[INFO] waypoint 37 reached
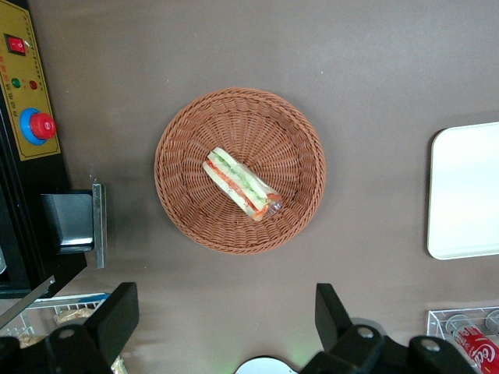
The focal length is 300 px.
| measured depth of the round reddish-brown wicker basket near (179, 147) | 0.538 m |
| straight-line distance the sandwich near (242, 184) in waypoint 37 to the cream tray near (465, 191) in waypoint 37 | 0.430 m |
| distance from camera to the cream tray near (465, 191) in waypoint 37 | 0.572 m |
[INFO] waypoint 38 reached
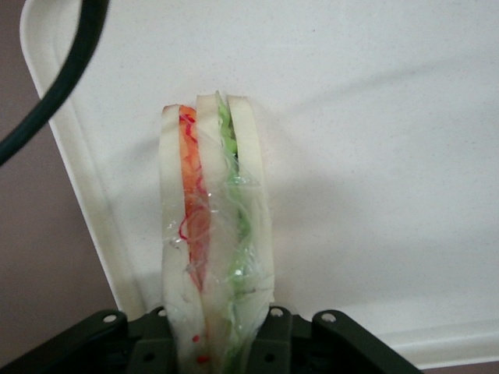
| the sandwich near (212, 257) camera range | 0.109 m |
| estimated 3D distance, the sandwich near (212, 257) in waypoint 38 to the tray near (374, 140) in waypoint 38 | 0.113 m |
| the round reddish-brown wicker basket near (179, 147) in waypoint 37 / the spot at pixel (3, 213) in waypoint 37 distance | 0.275 m |
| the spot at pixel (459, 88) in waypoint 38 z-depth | 0.157 m |
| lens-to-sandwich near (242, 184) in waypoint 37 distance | 0.483 m |
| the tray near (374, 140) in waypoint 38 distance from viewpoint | 0.167 m |
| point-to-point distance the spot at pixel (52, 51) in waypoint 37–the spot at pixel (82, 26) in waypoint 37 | 0.070 m |
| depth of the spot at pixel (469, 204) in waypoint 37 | 0.580 m |
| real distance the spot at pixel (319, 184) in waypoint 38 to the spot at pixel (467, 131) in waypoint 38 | 0.083 m |
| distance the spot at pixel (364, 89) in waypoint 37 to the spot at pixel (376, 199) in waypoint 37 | 0.208 m |
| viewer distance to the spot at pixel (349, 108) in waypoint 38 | 0.164 m |
